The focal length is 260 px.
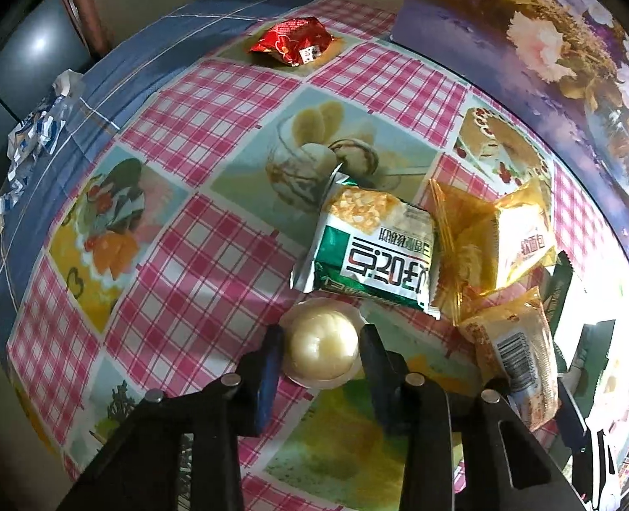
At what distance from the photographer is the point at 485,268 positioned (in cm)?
11.1

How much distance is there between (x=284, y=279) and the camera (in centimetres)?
13.7

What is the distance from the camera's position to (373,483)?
0.104 metres

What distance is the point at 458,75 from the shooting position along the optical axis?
0.201 m

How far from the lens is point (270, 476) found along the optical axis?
10.5 cm

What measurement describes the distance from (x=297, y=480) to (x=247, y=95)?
10.66 inches

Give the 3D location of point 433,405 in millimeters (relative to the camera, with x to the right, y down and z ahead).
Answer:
(35, 44, 60)

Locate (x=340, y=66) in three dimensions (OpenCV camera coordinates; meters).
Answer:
(0.023, -0.174, 0.190)

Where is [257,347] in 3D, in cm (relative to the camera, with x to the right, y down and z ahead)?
(-3.0, 4.8, 12.7)

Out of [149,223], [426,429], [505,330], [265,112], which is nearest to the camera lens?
[426,429]

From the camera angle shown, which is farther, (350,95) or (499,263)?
(350,95)

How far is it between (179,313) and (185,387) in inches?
1.68

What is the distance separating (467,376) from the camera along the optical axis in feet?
0.404

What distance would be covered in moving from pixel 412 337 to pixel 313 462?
92mm

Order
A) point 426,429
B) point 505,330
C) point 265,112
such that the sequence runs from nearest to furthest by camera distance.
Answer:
point 426,429, point 505,330, point 265,112

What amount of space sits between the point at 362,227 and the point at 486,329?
0.086m

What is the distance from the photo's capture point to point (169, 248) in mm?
140

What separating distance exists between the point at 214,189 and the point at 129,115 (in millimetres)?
153

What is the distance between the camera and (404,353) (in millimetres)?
127

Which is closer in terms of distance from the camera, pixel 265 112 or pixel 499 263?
pixel 499 263

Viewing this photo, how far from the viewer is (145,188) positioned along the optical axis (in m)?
0.151

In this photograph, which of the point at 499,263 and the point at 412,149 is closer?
the point at 499,263

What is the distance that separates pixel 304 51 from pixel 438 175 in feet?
0.490
